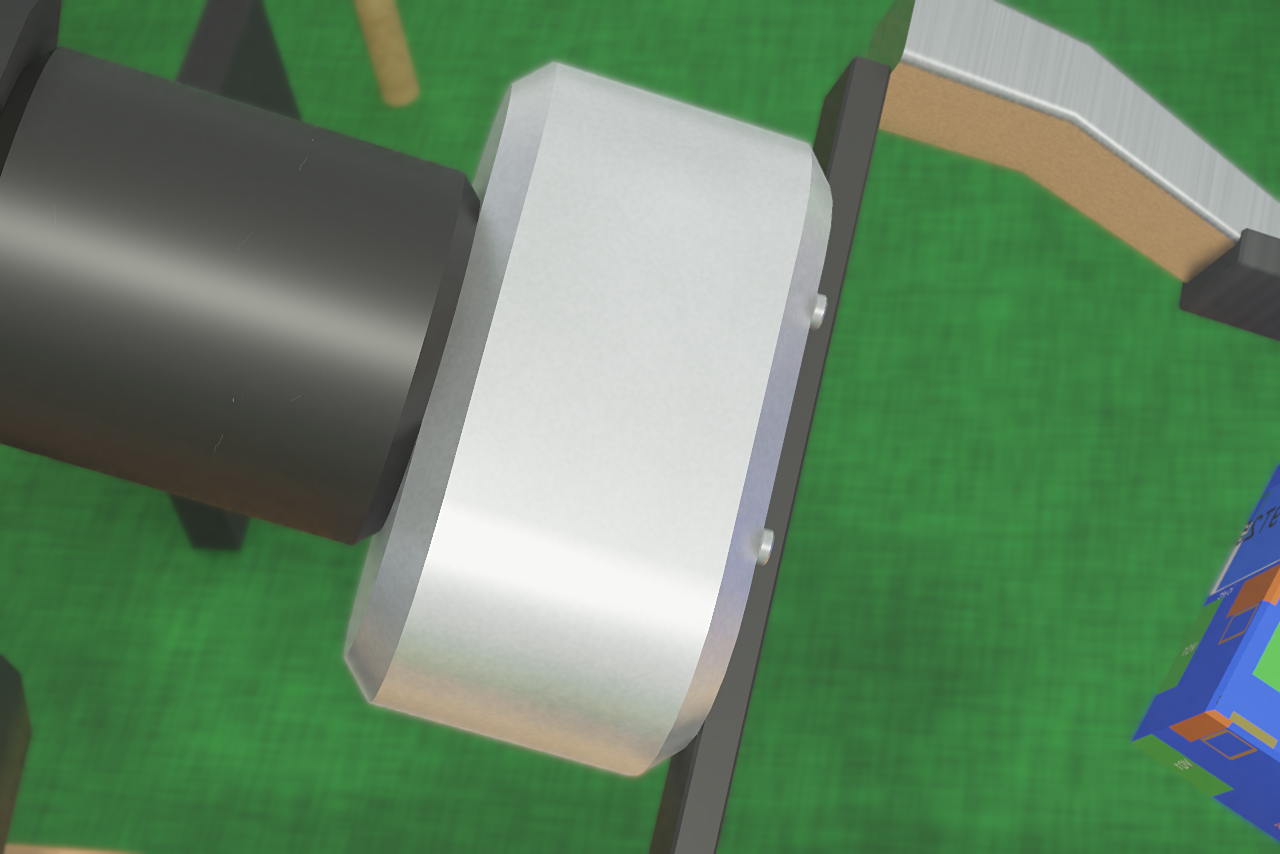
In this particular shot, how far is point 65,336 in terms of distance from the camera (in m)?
0.320

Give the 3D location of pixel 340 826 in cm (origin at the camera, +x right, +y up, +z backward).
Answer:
(-17.7, -23.6, -152.1)

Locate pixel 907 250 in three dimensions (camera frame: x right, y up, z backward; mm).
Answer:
(183, 120, -1754)

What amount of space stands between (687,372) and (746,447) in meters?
0.012

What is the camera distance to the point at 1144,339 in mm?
1674

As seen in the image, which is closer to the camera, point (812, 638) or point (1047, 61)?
point (1047, 61)

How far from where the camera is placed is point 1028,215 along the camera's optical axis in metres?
1.759

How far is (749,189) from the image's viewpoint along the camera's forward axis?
0.344 m

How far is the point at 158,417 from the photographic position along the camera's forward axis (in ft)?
1.068

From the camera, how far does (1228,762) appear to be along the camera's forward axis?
0.359m

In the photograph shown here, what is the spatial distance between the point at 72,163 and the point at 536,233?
5.9 cm

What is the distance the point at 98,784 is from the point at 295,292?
1297 millimetres

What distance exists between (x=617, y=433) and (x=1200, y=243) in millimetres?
104

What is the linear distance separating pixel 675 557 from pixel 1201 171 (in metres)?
0.107

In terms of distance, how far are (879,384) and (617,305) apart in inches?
53.42

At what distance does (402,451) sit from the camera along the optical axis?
1.079 ft

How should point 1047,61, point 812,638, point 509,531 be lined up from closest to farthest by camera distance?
point 509,531 → point 1047,61 → point 812,638

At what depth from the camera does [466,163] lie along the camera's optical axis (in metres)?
1.872

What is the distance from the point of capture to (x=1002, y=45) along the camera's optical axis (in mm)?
372

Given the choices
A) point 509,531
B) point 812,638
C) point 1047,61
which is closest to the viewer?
point 509,531

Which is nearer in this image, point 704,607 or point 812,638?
point 704,607

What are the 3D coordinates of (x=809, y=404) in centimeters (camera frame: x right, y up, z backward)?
(2.3, 0.3, -35.4)
